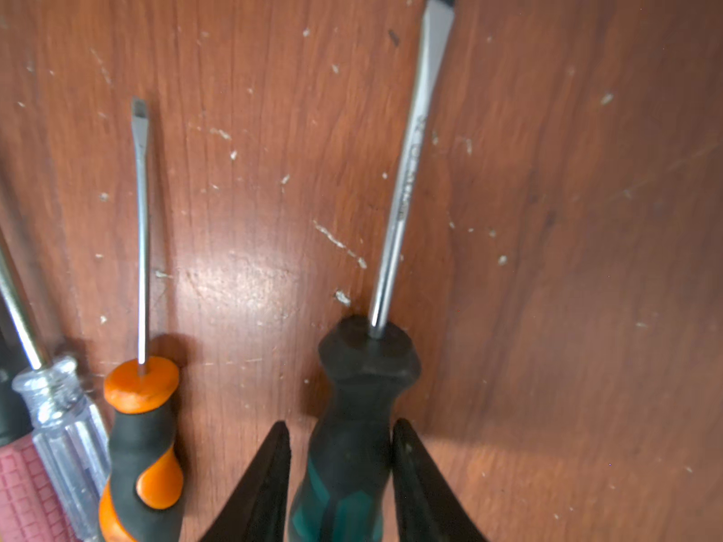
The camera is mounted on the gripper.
How far away from the viewer does pixel (135, 63) sit? No need to be exact.
7 centimetres
Which object has the greater depth, pixel (376, 429) or pixel (203, 435)?
pixel (203, 435)
Can you tell how far pixel (525, 275) is from the camera? No need to be exact.
9 centimetres
